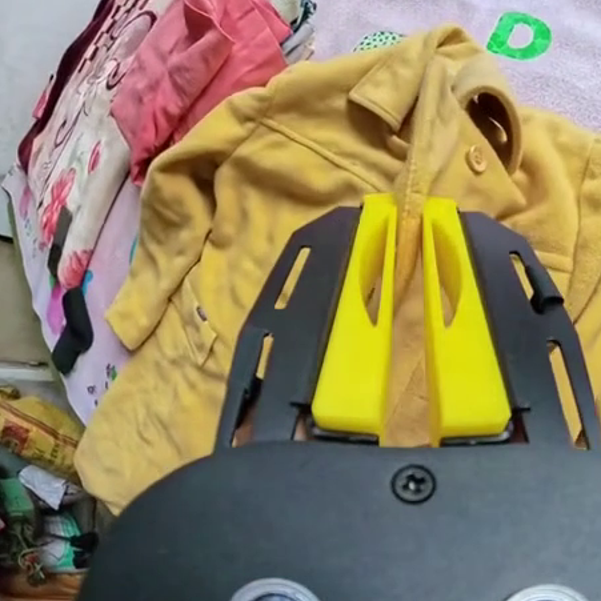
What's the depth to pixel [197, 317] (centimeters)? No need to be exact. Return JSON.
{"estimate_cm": 64}
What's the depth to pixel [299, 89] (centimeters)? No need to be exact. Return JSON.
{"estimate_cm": 48}
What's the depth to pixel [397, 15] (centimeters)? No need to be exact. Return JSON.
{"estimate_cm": 51}
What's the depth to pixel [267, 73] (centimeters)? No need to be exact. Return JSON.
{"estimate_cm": 55}
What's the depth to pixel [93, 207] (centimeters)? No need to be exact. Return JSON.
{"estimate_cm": 94}
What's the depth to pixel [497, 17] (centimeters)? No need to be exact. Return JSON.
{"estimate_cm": 41}
